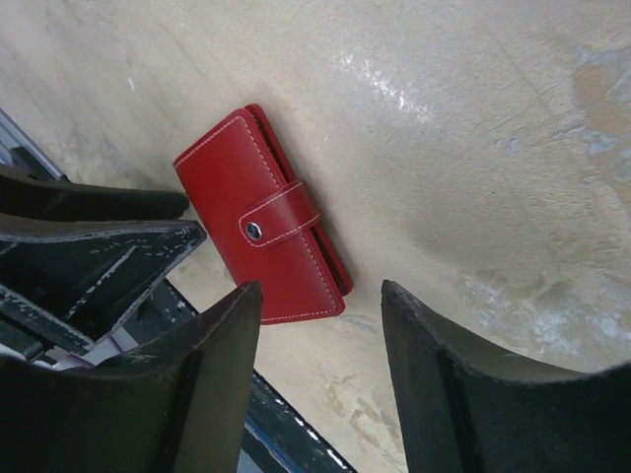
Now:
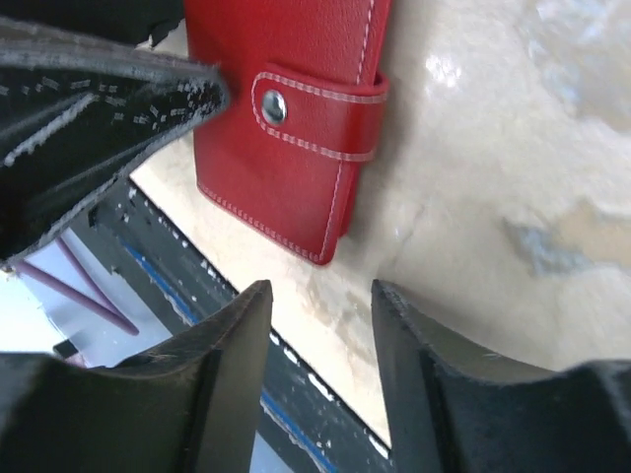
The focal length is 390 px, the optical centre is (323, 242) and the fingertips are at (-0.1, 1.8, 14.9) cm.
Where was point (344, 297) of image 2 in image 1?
[356, 400]
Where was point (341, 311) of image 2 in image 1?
[353, 409]
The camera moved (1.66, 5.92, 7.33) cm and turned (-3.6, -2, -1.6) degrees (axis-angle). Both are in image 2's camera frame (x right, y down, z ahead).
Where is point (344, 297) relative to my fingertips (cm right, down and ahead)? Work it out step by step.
In image 1: (356, 400)
Lens distortion: small
With the camera's turn undone = (356, 400) rotated by (3.6, 2, 1.6) degrees = (365, 374)
Disparity in y = 374 - 297 = 77 px
Pixels from centre = 374 - 242 = 132 px
Depth = (focal length · move down - pixels from centre · move ahead) / disparity = (390 · 5.92 - 132 · 7.33) / 77 = (2308.8 - 967.56) / 77 = 1341.24 / 77 = 17.4 cm
Right of the camera = (x - centre x) · depth / focal length = (344 - 323) · 17.4 / 390 = 0.9 cm
Down from the camera = (y - centre y) · depth / focal length = (297 - 242) · 17.4 / 390 = 2.5 cm
Offset = (right, down, depth) - fingertips = (0.9, 2.5, 17.4) - (-0.1, 1.8, 14.9) = (1.0, 0.7, 2.5) cm
Would the fingertips close on that exact spot? no
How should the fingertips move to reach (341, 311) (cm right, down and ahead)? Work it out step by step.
In image 1: (353, 409)
Lens distortion: small
With the camera's turn undone = (353, 409) rotated by (3.6, 2, 1.6) degrees = (362, 382)
Disparity in y = 382 - 311 = 71 px
Pixels from centre = 382 - 242 = 140 px
Depth = (focal length · move down - pixels from centre · move ahead) / disparity = (390 · 5.92 - 140 · 7.33) / 71 = (2308.8 - 1026.2) / 71 = 1282.6 / 71 = 18.1 cm
Right of the camera = (x - centre x) · depth / focal length = (341 - 323) · 18.1 / 390 = 0.8 cm
Down from the camera = (y - centre y) · depth / focal length = (311 - 242) · 18.1 / 390 = 3.2 cm
Offset = (right, down, depth) - fingertips = (0.8, 3.2, 18.1) - (-0.1, 1.8, 14.9) = (0.9, 1.4, 3.2) cm
Would the fingertips close on that exact spot? no
